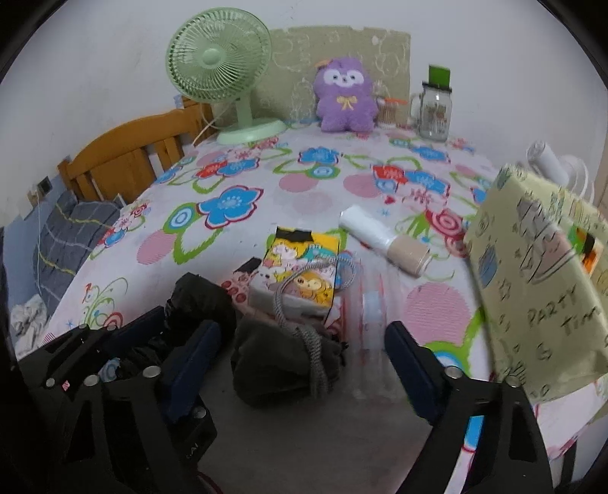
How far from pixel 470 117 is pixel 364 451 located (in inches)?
31.15

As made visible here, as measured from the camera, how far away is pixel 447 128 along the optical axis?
397 mm

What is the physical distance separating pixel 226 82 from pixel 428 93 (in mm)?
424

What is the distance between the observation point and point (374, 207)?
0.821 feet

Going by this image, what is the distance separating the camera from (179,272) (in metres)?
0.21

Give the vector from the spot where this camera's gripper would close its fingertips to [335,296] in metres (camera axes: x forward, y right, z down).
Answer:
(0.043, 0.024, -0.010)

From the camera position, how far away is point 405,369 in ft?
0.27

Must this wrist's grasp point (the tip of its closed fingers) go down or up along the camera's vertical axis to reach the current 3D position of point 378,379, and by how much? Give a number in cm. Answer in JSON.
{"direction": "down", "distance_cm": 3.0}

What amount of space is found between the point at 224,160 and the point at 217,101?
0.14 meters

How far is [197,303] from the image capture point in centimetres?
13.3

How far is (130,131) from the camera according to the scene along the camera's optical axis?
0.55 metres

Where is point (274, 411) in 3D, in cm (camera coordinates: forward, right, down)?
(11.9, -1.7, 9.1)

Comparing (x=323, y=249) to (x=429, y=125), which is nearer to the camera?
(x=323, y=249)

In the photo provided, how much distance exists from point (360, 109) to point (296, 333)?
49.5 centimetres

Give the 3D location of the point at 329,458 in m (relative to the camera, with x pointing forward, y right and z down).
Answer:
(0.096, 0.015, 0.111)

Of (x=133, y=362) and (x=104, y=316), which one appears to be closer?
(x=133, y=362)

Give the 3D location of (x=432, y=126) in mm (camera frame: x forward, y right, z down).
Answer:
(405, 293, -302)

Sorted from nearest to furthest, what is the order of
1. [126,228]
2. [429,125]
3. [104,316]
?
[104,316] → [126,228] → [429,125]

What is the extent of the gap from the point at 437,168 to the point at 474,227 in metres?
0.21

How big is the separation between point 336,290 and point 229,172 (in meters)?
0.28

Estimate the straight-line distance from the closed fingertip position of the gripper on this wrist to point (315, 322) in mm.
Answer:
9

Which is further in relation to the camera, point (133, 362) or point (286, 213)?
point (286, 213)

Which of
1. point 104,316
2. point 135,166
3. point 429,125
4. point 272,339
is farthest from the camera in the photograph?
point 135,166

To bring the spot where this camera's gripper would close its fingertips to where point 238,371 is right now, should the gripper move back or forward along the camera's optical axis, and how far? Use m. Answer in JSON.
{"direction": "back", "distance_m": 0.027}

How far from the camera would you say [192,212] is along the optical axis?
274mm

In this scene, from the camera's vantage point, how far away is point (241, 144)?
452 mm

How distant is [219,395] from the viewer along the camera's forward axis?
127 millimetres
